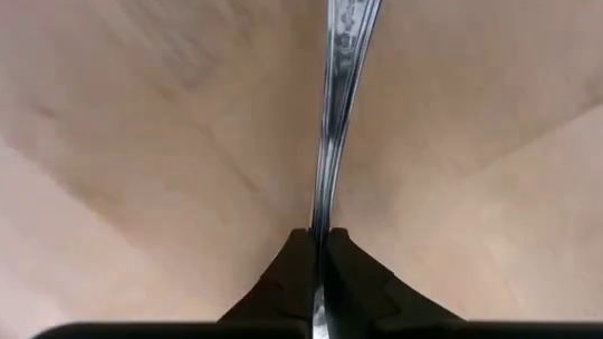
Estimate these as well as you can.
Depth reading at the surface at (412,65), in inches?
Approx. 3.6 inches
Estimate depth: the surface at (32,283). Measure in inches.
Approx. 4.8 inches
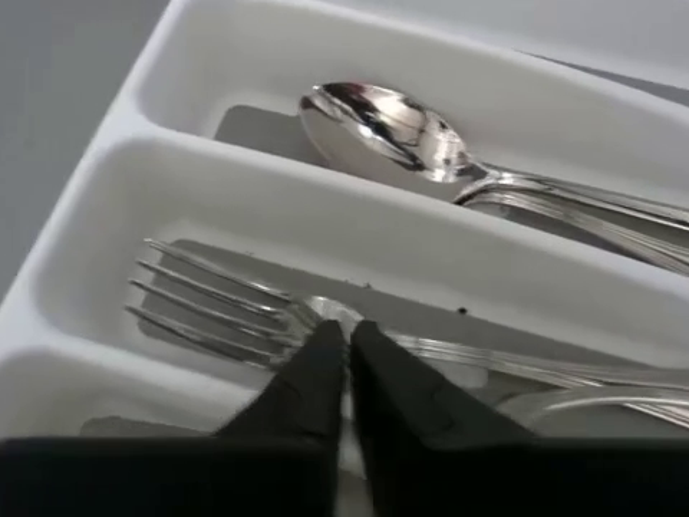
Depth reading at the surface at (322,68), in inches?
Approx. 6.4 inches
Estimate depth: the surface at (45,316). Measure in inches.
Approx. 4.1 inches
